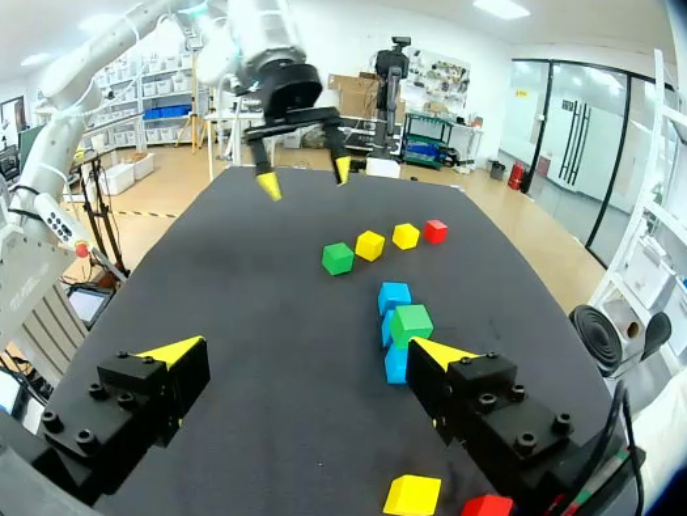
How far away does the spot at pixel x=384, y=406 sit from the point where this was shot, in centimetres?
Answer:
22.5 cm
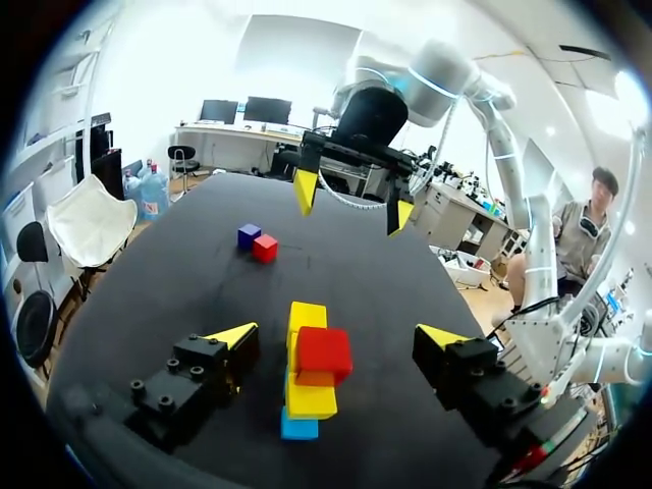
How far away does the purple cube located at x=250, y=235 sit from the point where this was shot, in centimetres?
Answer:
34.1 cm
